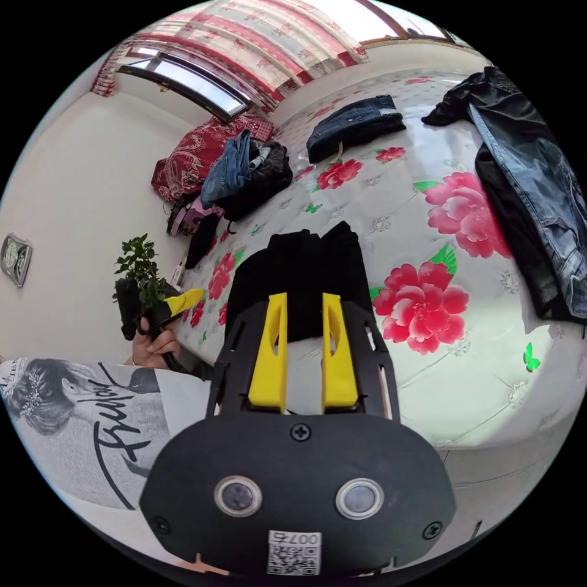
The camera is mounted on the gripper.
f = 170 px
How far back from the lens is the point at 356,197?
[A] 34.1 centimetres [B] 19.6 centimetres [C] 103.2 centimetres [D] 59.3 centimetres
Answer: A
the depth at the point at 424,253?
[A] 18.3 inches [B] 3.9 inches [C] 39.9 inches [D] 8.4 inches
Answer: D
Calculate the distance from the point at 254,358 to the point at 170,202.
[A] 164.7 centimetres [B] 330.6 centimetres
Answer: A
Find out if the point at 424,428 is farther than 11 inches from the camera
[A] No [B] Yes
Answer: A
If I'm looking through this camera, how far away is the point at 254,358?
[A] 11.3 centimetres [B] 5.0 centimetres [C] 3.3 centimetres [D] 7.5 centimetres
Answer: D
